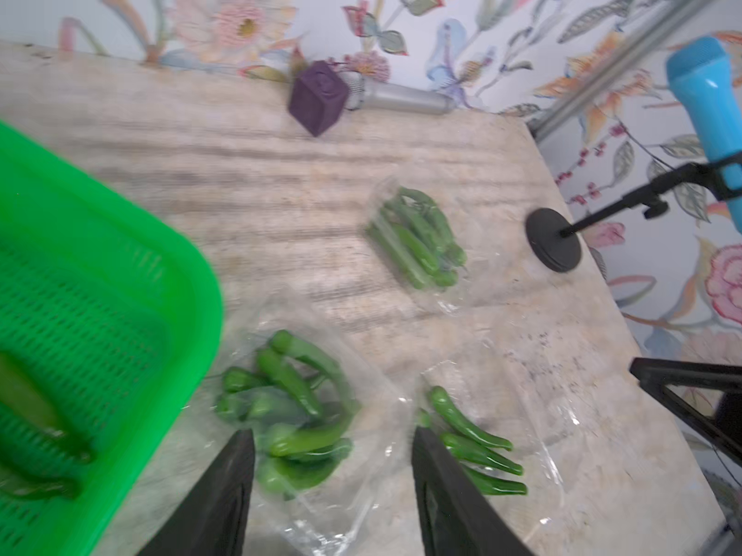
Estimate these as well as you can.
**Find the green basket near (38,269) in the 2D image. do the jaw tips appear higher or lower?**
In the 2D image, the jaw tips appear lower than the green basket near (38,269).

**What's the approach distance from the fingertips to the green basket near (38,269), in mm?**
171 mm along the approach axis.

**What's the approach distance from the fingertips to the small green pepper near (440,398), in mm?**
176 mm along the approach axis.

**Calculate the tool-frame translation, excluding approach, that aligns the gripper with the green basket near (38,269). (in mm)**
In the gripper's frame, pointing the fingers straight at the green basket near (38,269) calls for a shift of 249 mm left and 28 mm down.

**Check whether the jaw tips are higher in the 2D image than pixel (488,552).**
Yes.

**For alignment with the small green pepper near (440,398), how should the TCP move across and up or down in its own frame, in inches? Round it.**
The gripper should go 4 in right and 7 in down.

